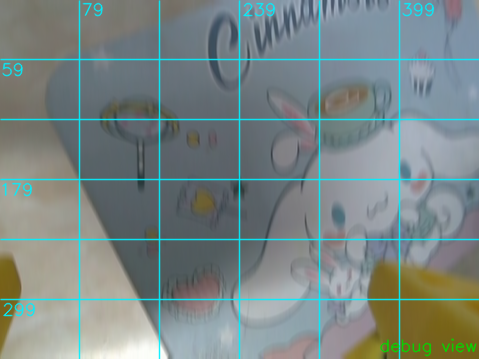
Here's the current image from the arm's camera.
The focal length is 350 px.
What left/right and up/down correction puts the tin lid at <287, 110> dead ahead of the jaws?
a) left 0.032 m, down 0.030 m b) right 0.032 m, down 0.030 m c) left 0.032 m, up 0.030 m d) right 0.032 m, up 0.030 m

d) right 0.032 m, up 0.030 m

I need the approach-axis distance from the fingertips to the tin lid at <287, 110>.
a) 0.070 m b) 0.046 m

b) 0.046 m

